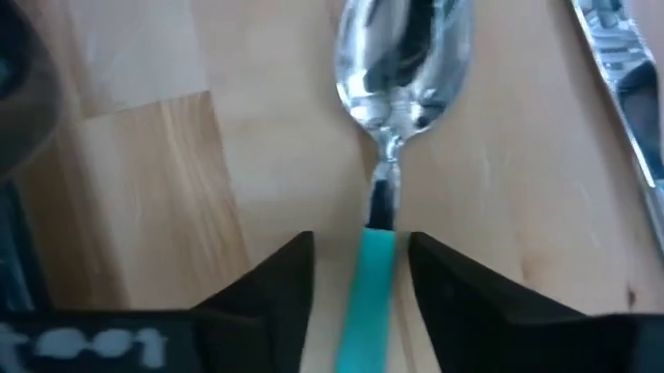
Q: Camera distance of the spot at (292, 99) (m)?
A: 0.099 meters.
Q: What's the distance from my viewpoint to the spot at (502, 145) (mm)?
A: 102 millimeters.
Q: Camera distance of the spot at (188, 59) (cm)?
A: 9.8 centimeters.
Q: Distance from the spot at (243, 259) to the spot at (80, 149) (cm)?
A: 5.9 centimeters.
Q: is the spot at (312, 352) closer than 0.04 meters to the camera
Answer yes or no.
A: No.
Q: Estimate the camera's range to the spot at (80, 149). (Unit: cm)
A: 10.0 centimeters.
